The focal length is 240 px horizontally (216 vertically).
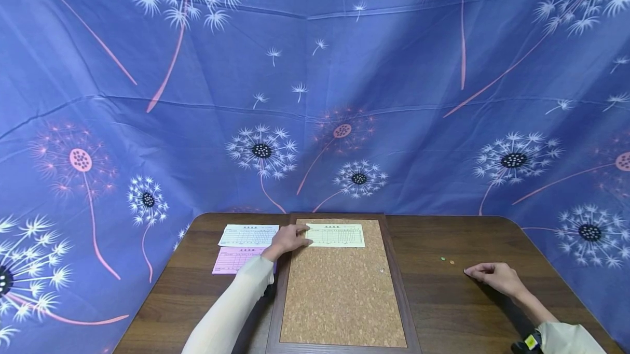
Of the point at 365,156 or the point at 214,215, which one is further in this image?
the point at 214,215

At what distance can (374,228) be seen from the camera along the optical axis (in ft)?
2.379

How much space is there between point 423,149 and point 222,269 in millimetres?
614

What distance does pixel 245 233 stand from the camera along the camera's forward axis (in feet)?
2.407

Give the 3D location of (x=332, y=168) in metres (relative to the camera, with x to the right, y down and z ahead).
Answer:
(0.046, -0.025, 0.641)

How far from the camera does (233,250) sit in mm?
679

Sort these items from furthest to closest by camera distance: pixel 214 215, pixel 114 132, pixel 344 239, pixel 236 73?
pixel 214 215 → pixel 344 239 → pixel 114 132 → pixel 236 73

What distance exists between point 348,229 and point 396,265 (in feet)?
0.555

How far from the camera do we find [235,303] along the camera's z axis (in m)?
0.414

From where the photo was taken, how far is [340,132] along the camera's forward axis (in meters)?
0.542

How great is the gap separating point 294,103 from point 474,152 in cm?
47.2

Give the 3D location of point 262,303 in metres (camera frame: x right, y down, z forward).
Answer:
(-0.124, 0.328, 0.560)

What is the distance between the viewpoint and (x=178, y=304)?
56.2cm

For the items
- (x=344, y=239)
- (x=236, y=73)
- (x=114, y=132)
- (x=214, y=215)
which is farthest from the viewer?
(x=214, y=215)

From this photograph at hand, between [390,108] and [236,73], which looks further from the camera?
[390,108]

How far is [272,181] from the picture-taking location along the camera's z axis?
0.666m

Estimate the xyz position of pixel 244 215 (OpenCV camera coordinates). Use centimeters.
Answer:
(-23.7, 14.4, 80.1)

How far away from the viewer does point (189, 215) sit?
75.6 cm

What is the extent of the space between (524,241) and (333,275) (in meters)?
0.563

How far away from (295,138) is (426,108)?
29.2 centimetres

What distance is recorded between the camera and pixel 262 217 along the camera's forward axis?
800mm

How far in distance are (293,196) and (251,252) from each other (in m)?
0.211
